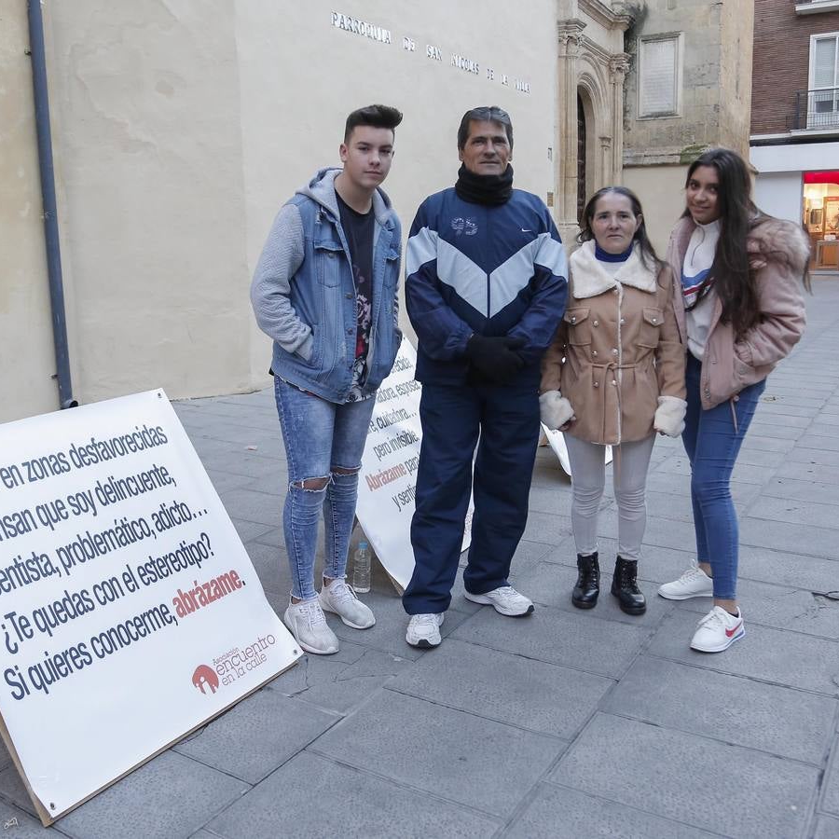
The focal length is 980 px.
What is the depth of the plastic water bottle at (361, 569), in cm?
456.6
